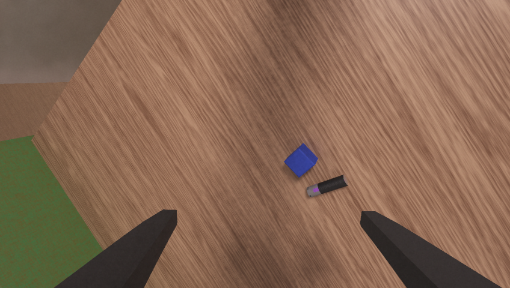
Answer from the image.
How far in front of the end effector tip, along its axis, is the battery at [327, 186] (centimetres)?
15.9
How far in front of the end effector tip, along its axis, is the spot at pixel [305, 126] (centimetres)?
18.1
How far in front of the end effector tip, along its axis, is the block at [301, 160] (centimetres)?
15.7
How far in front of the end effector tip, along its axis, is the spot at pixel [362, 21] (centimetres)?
15.3
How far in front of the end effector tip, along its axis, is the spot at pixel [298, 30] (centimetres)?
18.0
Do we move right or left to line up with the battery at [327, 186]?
right
